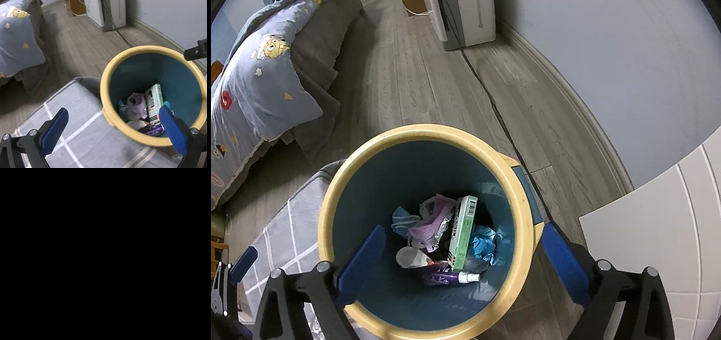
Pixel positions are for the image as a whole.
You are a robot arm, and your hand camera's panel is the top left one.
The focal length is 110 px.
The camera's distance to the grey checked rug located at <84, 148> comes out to 19.9 centimetres.
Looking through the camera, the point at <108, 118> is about 20.2 centimetres away.
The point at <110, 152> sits 18.7 centimetres from the camera.
